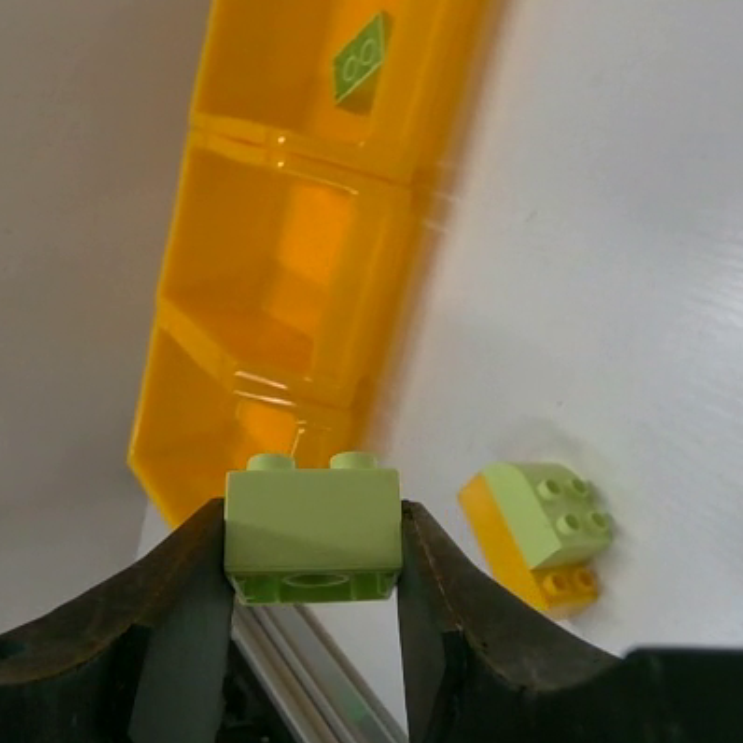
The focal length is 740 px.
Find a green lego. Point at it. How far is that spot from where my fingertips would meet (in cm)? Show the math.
Where the fingertips would meet: pixel (315, 520), depth ≈ 14.9 cm
Green lego: pixel (314, 534), depth ≈ 13.0 cm
Ahead = object depth - fingertip depth = 13.0 - 14.9 = -1.9 cm
Right of the fingertips ≈ 0.1 cm
Down from the fingertips ≈ 0.0 cm
Total distance = √(ahead² + right² + down²) = √((-1.9)² + 0.1² + 0.0²) = 1.9 cm
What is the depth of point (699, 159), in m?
0.267
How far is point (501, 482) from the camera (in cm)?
30.0
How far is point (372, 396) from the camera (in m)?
0.425
